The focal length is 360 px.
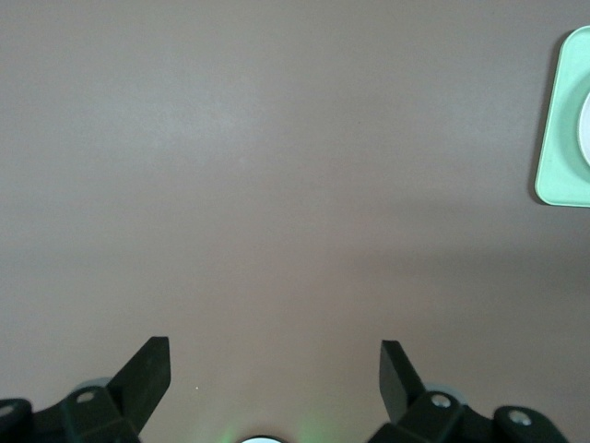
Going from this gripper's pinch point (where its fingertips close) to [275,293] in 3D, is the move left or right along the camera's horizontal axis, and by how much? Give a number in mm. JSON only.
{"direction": "left", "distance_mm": 30}

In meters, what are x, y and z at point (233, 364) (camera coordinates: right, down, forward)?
(-0.118, 0.255, 0.656)

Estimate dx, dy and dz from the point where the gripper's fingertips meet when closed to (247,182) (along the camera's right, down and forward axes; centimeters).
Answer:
(-7.4, -13.4, 43.2)

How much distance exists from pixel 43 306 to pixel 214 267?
1.091ft

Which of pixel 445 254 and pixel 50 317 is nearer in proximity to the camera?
pixel 445 254

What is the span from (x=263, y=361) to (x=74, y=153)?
1.603 ft

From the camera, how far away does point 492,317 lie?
61.8 centimetres

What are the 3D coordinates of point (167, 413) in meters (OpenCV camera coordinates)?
(-0.251, 0.360, 0.681)

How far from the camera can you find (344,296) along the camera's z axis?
62.3 cm

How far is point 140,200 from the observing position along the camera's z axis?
610 millimetres

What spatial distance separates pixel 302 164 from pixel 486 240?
13.07 inches

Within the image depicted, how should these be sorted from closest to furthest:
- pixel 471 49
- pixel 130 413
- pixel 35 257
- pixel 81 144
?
pixel 130 413
pixel 471 49
pixel 81 144
pixel 35 257

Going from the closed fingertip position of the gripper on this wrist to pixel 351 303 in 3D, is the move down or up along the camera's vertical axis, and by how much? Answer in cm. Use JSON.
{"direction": "down", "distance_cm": 7.3}

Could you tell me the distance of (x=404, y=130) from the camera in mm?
571

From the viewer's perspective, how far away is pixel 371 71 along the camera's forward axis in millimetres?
558

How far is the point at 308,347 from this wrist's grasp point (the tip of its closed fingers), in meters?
0.505

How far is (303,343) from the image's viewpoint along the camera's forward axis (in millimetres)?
642

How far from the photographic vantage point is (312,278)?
2.035ft

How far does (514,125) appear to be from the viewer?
1.846ft

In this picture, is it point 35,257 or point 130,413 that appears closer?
point 130,413

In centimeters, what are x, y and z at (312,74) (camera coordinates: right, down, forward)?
(2.4, -23.8, 56.2)

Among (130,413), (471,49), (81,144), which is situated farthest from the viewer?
(81,144)

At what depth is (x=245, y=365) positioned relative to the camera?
0.655 metres

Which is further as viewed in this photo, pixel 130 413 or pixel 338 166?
pixel 338 166

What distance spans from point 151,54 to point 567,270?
77.4cm

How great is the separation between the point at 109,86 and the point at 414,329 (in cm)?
65.8

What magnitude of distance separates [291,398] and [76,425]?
2.064ft
